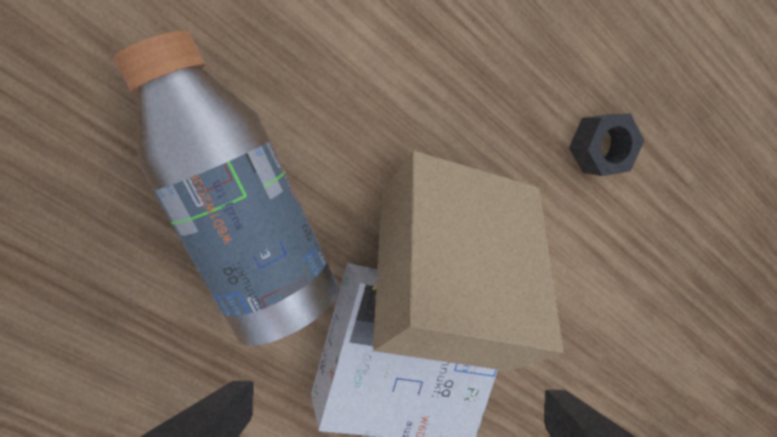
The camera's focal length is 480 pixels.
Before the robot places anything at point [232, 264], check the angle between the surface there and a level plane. 19°
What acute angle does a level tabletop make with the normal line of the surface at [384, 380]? 90°
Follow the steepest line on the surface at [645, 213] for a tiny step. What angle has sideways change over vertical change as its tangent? 90°
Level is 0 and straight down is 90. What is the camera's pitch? 71°
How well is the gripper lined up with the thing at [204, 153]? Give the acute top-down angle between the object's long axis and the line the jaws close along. 67°
